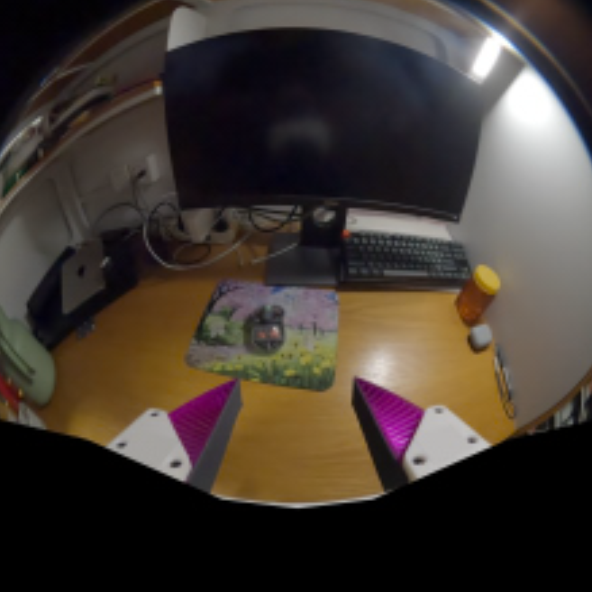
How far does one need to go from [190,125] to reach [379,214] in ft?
1.83

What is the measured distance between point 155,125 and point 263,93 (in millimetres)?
440

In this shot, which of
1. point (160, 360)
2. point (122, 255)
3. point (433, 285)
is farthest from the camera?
point (122, 255)

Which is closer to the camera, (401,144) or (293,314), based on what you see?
(401,144)

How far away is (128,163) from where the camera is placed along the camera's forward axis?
0.49 meters

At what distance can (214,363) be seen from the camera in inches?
15.05

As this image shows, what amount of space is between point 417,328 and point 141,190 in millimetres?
832

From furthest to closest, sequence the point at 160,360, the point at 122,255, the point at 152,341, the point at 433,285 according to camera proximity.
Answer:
the point at 122,255 → the point at 433,285 → the point at 152,341 → the point at 160,360

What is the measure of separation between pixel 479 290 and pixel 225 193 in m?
0.53

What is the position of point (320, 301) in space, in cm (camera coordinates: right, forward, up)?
(4.9, 47.7, -1.1)

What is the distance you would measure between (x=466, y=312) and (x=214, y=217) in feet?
2.20

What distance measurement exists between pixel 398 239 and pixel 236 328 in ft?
1.35

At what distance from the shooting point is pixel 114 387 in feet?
1.07

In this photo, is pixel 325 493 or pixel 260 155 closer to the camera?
pixel 325 493

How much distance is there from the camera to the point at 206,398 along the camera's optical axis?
125 millimetres

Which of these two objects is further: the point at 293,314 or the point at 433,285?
the point at 433,285

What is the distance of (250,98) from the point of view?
0.24 metres

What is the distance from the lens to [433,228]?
1.920ft

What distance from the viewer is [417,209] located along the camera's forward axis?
1.250 ft

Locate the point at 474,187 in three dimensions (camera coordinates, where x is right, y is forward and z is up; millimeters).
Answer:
(468, 433, 283)

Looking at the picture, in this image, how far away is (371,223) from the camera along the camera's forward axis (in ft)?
1.91

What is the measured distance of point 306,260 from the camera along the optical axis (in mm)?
543

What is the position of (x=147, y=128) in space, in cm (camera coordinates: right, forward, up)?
(-42.6, 43.0, 47.6)
